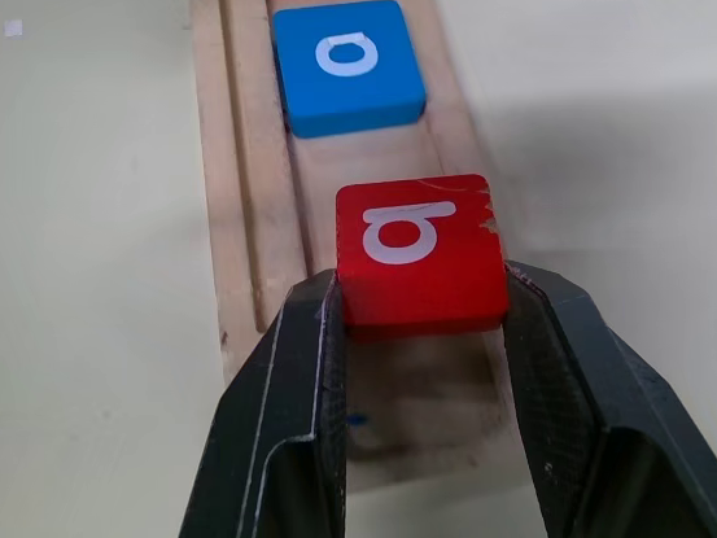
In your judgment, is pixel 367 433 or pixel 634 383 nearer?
pixel 634 383

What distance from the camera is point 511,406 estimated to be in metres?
0.101

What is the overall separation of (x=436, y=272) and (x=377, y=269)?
10 millimetres

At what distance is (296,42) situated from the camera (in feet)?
0.405

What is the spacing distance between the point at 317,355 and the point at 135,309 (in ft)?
0.194

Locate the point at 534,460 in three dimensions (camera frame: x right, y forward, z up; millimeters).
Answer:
(27, 78, -29)

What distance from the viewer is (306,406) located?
6.2 centimetres

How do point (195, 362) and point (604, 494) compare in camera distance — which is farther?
point (195, 362)

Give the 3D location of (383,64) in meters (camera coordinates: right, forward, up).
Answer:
(0.006, 0.122, 0.049)

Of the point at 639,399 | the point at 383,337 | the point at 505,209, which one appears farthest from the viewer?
the point at 505,209

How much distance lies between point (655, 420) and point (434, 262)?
0.044 m

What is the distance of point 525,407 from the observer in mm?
81

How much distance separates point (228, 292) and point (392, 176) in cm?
4.6

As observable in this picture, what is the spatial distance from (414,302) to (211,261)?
4.9 centimetres

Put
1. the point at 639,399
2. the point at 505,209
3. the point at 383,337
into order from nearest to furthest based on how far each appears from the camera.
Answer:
the point at 639,399
the point at 383,337
the point at 505,209

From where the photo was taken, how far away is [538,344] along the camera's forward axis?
0.073m

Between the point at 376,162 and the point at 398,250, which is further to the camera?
the point at 376,162

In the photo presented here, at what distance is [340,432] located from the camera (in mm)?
72

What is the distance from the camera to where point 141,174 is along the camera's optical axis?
0.397 feet

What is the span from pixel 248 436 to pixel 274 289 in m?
0.050

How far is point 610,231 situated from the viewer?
0.118 m

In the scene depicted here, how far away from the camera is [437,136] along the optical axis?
12.4 centimetres

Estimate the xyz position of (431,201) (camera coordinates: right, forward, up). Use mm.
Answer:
(14, 101, 13)
